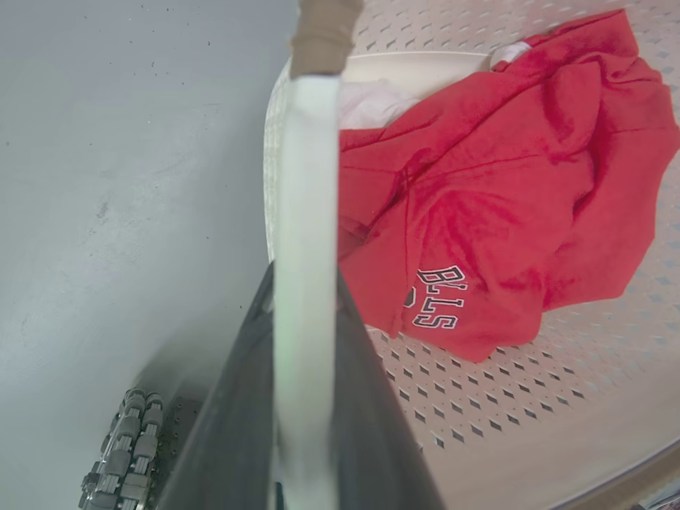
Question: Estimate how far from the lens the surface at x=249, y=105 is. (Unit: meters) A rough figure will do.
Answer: 0.41 meters

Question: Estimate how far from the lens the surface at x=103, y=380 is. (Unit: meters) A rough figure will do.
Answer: 0.43 meters

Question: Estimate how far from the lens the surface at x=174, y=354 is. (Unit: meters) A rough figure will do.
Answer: 0.44 meters

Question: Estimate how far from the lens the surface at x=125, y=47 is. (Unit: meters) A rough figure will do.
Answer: 0.36 meters

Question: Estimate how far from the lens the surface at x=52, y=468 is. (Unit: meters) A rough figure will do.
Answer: 0.39 meters

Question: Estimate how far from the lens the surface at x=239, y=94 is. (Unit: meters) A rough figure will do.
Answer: 0.41 meters

